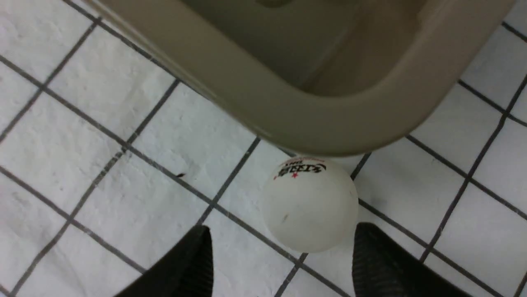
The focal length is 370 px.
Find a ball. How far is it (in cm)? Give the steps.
Location: (310, 197)
Opposite edges: (260, 204), (357, 204)
Size in pixels = 357 - 260 = 97 px
Real size ≈ 3.9 cm
Depth = focal length × real size / size in pixels = 370 × 3.9 / 97 = 14.9 cm
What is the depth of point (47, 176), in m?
0.167
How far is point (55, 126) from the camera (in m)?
0.170
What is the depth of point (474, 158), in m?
0.186
